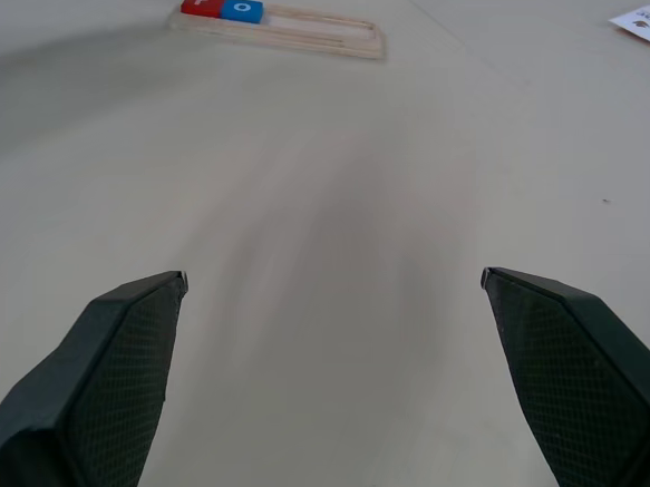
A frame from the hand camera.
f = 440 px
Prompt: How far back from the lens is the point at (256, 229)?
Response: The point at (256, 229) lies at roughly 8.7 inches from the camera.

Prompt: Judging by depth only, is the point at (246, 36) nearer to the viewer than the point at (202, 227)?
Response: no

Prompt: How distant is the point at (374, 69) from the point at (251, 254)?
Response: A string stretched from the point at (251, 254) to the point at (374, 69) would measure 8.0 inches.

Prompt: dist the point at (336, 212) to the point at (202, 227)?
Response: In the real scene, the point at (336, 212) and the point at (202, 227) are separated by 2.7 inches, point to point.

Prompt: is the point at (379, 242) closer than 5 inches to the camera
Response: no

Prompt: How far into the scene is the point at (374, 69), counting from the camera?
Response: The distance between the lens and the point at (374, 69) is 13.3 inches.

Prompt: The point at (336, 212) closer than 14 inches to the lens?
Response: yes

